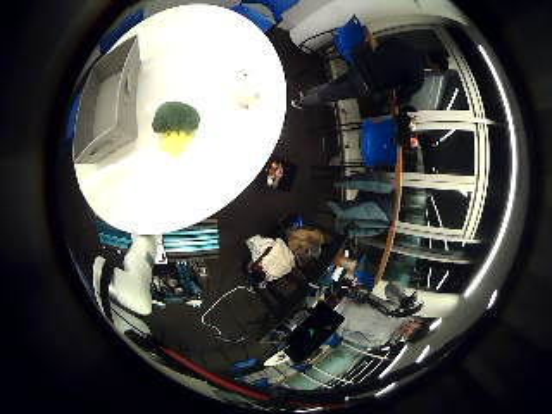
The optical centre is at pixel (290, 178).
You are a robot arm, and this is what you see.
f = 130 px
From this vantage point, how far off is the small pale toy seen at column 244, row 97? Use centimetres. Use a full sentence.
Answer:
From where the picture was taken, the small pale toy seen at column 244, row 97 is about 37.0 cm away.
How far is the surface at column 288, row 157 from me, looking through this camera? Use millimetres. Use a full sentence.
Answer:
From the lens, the surface at column 288, row 157 is about 1516 mm away.
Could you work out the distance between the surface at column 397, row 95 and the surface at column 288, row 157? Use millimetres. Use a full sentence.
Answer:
The Euclidean distance from the surface at column 397, row 95 to the surface at column 288, row 157 measures 1757 mm.
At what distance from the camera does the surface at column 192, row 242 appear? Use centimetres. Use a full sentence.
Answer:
Relative to the camera, the surface at column 192, row 242 sits at a depth of 37.7 cm.
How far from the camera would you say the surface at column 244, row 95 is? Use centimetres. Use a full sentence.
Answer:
Relative to the camera, the surface at column 244, row 95 sits at a depth of 36.3 cm.
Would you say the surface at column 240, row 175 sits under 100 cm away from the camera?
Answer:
yes
